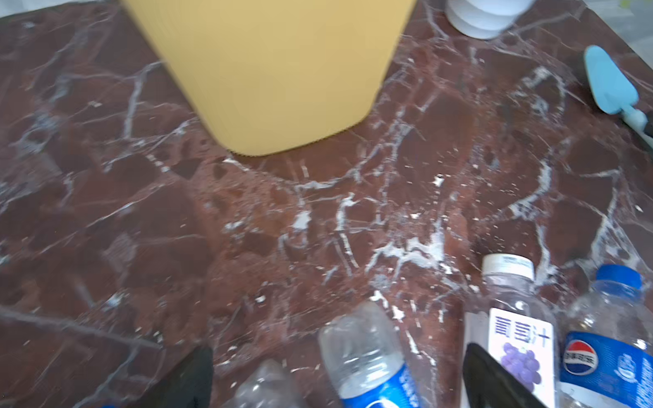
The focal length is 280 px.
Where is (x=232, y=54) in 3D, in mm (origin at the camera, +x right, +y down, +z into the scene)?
(-58, -87, 176)

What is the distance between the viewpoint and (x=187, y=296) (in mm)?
252

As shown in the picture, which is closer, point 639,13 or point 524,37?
point 524,37

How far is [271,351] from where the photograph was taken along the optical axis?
24.0 cm

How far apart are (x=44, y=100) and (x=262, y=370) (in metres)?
0.351

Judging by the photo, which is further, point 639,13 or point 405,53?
point 639,13

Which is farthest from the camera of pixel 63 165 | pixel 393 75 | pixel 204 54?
pixel 393 75

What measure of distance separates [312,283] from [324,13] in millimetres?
200

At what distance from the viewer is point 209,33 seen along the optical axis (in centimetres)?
16.2

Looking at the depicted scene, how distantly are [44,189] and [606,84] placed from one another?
67.1 cm

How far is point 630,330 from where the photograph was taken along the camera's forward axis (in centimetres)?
20.8

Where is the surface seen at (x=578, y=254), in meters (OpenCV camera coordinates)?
(0.270, 0.050, 0.287)

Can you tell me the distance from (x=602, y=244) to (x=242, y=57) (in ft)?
1.295

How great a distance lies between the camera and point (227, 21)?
155 millimetres

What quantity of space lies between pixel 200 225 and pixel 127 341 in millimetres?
104

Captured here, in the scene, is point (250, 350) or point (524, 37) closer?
point (250, 350)

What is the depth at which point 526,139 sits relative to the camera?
13.11 inches

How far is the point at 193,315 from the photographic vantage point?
0.247m

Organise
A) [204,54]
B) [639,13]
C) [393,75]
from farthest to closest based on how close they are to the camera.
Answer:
[639,13] > [393,75] > [204,54]

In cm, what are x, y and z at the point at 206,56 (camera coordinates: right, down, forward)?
(-7.5, -8.7, 17.8)

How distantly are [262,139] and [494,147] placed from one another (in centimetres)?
26.9

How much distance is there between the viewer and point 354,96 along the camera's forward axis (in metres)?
0.265

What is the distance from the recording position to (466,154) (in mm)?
320
